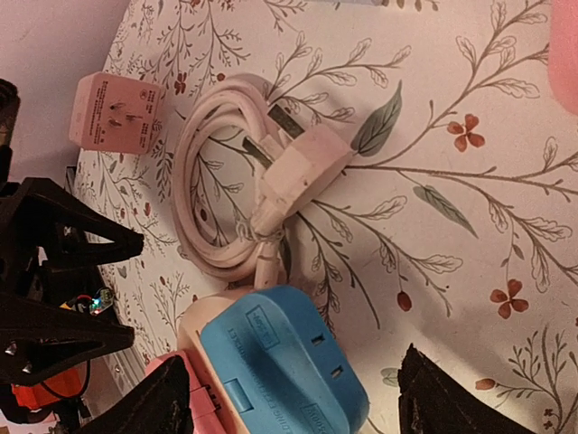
Which sits in front relative to the camera, the blue plug at (280, 362) or pixel (155, 114)? the blue plug at (280, 362)
i need the depth for the pink adapter at (116, 113) 20.1 centimetres
Ranking pixel (211, 102) and pixel (489, 119) by distance from the camera, which comes out farther? pixel (211, 102)
Taking depth into account, what's the distance between pixel (368, 82) and pixel (380, 337)? 10.8 centimetres
Which has more distance from the camera: pixel (368, 82) or pixel (536, 318)? pixel (368, 82)
Find the depth of pixel (380, 337). 12.0 centimetres
Say the depth of pixel (435, 191). 10.6 centimetres
